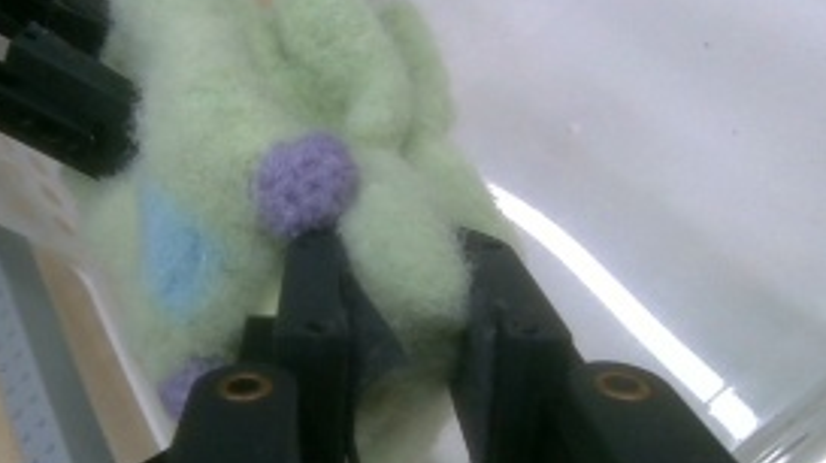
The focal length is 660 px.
small purple knob (x, y) = column 307, row 183
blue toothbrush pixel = not visible
